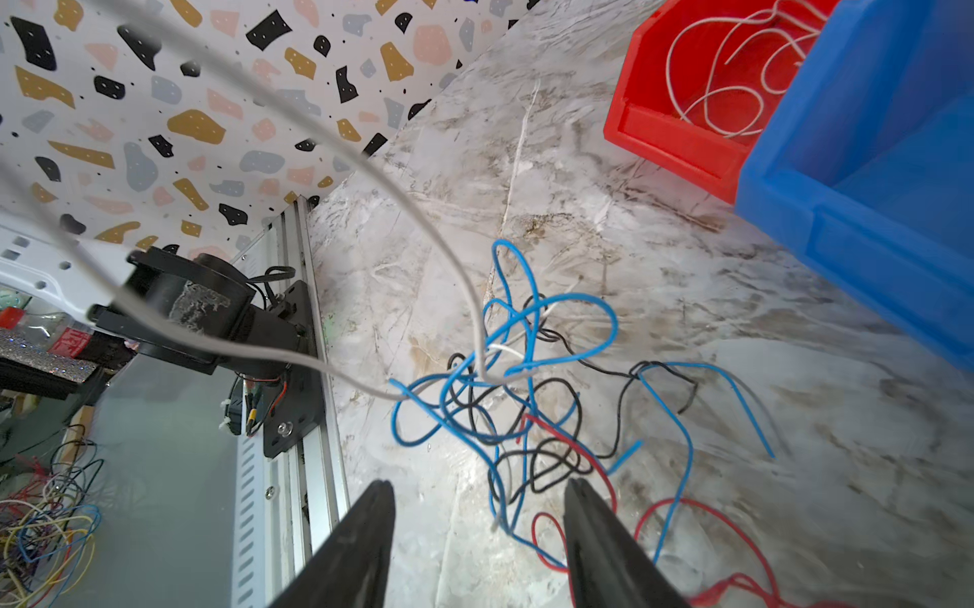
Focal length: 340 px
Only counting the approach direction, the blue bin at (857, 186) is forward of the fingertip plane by 147 mm.
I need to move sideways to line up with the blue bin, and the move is 221 mm to the right.
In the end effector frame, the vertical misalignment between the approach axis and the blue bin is 55 mm up.
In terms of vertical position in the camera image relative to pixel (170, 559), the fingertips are further up.
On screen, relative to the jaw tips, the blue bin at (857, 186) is higher.
